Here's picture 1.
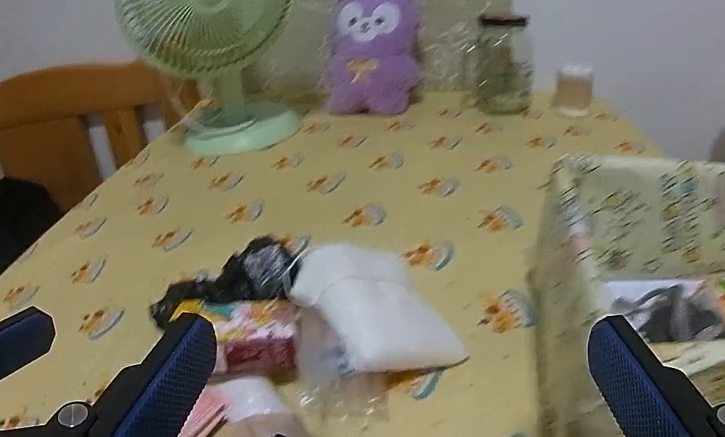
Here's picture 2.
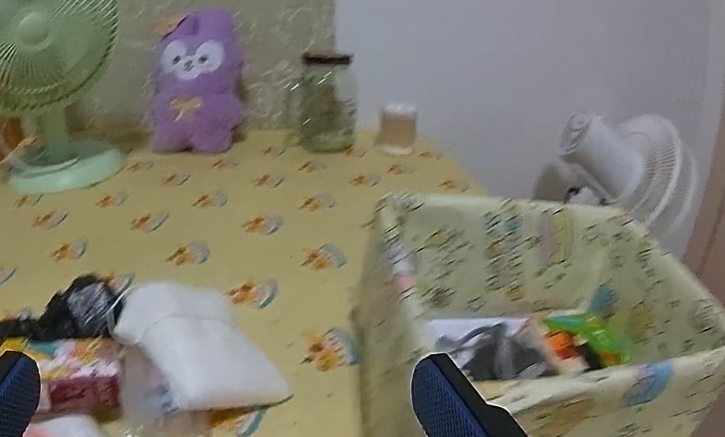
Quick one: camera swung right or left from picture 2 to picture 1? Left.
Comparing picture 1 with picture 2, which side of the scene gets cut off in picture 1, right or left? Right.
